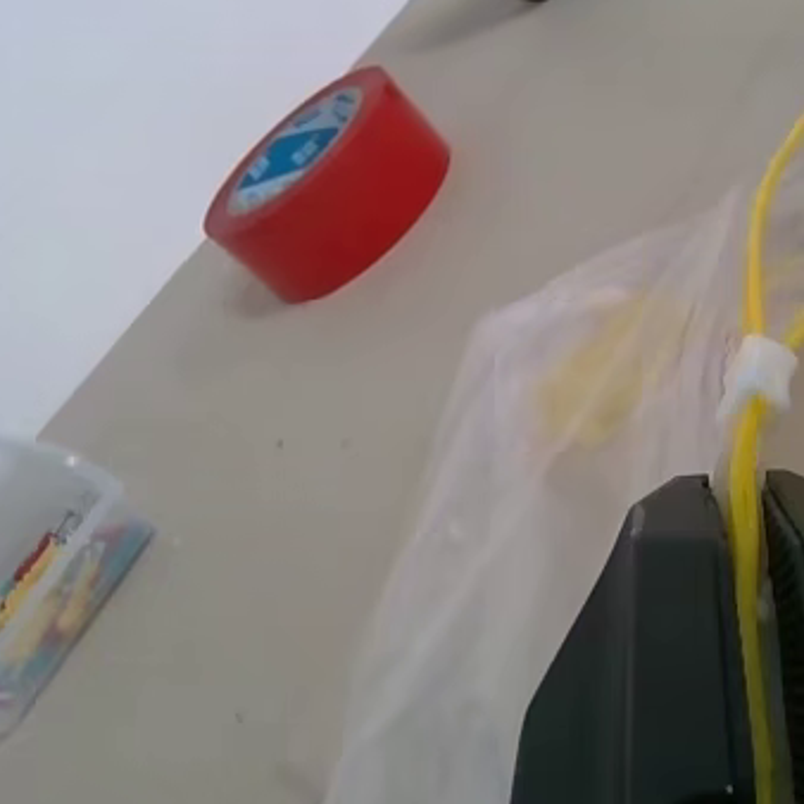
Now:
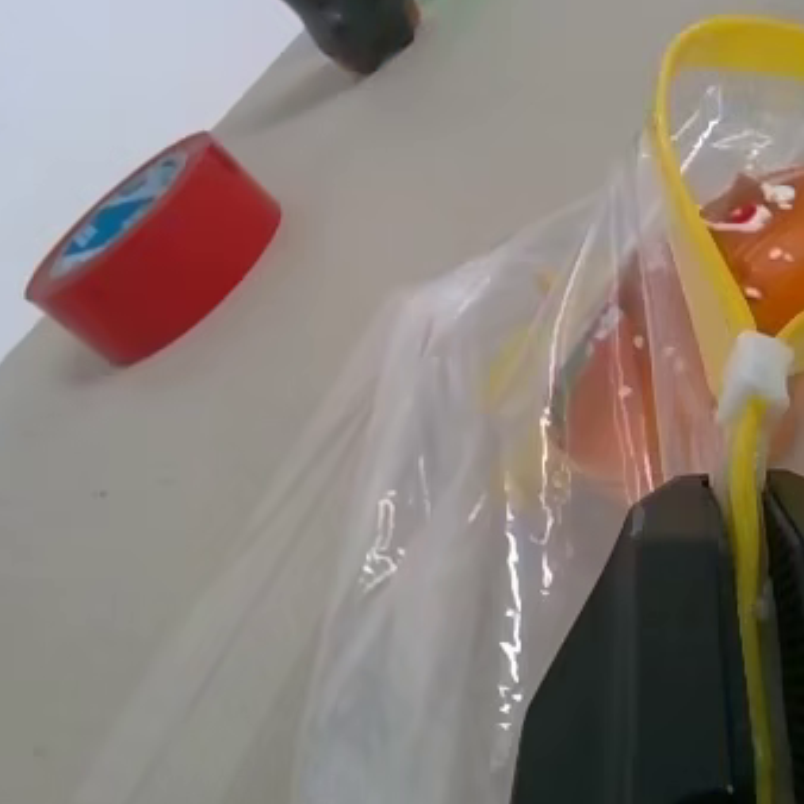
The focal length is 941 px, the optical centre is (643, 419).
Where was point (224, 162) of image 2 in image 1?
[399, 102]
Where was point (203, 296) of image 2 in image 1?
[373, 240]
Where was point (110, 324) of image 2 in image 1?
[282, 264]
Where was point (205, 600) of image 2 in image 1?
[386, 586]
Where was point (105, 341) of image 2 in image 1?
[277, 279]
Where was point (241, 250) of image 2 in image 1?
[411, 195]
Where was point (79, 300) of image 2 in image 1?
[254, 240]
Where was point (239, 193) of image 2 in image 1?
[410, 135]
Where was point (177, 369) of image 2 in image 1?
[347, 317]
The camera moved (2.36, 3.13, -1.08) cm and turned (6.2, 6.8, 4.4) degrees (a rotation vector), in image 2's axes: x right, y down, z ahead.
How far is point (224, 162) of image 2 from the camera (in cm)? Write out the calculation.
Same point in image 1: (399, 102)
Lens distortion: small
With the camera's turn undone = (399, 102) rotated by (-6.2, -6.8, -4.4) degrees = (264, 226)
Shift in y = 226 - 162 = 64 px
Pixels from centre = 226 - 419 = -193 px
Depth = (focal length · move down - pixels from centre · move ahead) / shift = (941 · 3.13 - (-193) · (-1.08)) / 64 = (2945.33 - 208.44) / 64 = 2736.89 / 64 = 42.8 cm
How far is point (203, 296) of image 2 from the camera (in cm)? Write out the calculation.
Same point in image 1: (373, 240)
Lens distortion: small
With the camera's turn undone = (373, 240) rotated by (-6.2, -6.8, -4.4) degrees = (242, 364)
Shift in y = 364 - 296 = 68 px
Pixels from centre = 364 - 419 = -55 px
Depth = (focal length · move down - pixels from centre · move ahead) / shift = (941 · 3.13 - (-55) · (-1.08)) / 68 = (2945.33 - 59.4) / 68 = 2885.93 / 68 = 42.4 cm
